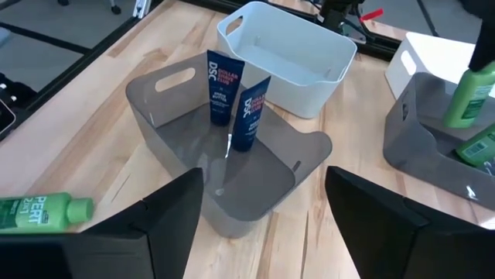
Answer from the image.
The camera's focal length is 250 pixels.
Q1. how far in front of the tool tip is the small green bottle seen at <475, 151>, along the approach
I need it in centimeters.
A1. 24.0 centimeters

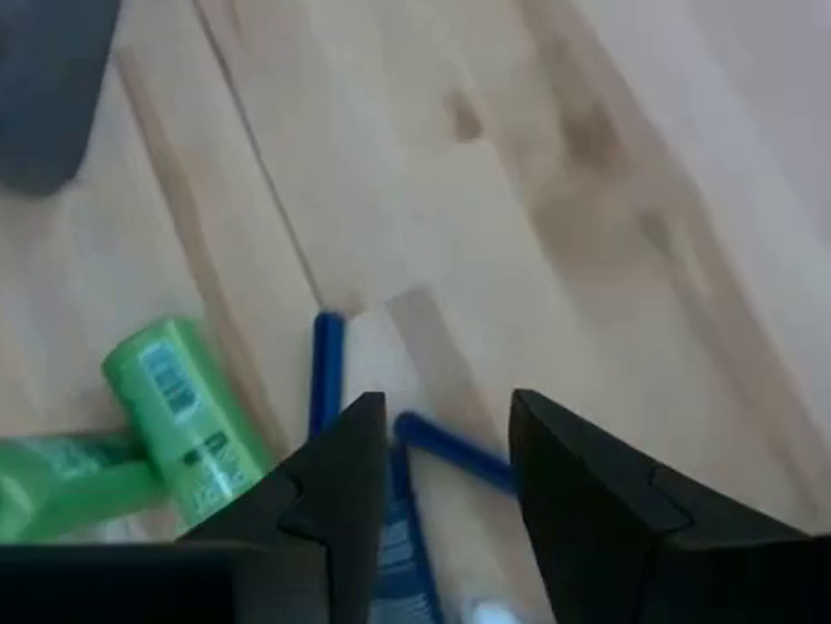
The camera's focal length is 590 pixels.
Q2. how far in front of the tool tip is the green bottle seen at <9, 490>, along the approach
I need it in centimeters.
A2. 3.7 centimeters

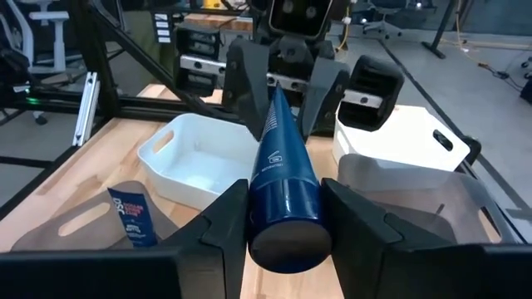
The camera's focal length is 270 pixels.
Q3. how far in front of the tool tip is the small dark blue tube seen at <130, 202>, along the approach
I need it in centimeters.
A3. 16.5 centimeters

